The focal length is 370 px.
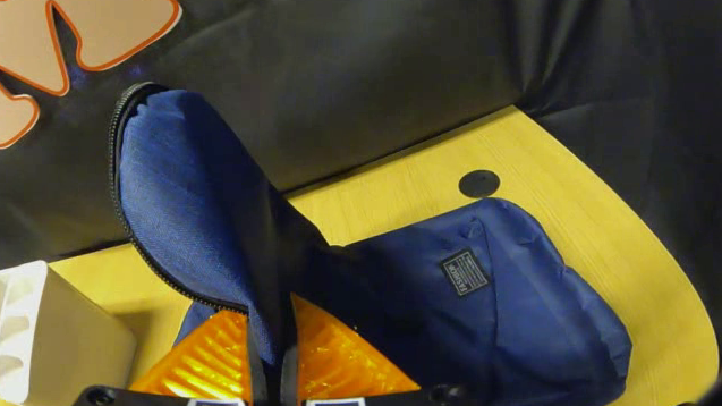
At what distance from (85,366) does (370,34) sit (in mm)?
573

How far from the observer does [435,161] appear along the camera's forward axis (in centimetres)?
51.5

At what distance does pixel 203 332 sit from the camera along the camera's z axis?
0.346 ft

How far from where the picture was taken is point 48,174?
0.397 metres

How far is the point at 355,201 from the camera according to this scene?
50.8 cm

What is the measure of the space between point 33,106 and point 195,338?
462mm

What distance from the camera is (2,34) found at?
22.3 cm

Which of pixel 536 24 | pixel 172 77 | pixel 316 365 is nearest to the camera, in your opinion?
pixel 316 365

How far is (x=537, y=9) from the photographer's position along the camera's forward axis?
1.332 ft

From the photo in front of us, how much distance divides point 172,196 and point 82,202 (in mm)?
526

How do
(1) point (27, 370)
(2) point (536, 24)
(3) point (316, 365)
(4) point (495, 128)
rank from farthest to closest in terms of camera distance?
(4) point (495, 128) → (2) point (536, 24) → (1) point (27, 370) → (3) point (316, 365)

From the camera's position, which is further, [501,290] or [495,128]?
[495,128]

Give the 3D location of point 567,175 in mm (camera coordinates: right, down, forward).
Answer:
(271, -27, 416)

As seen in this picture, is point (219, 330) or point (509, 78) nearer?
point (219, 330)

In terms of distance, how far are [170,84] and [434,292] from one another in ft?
1.267

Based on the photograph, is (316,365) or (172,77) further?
(172,77)

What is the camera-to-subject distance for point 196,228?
10.3 centimetres

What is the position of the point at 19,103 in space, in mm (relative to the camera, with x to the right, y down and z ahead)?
(-440, -130, 298)

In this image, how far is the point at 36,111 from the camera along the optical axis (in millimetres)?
318

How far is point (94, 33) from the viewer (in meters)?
0.283

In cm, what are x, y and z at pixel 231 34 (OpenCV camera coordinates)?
(-14.0, -21.4, 34.6)

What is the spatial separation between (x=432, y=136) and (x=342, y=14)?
0.256m

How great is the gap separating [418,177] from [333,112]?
0.156m
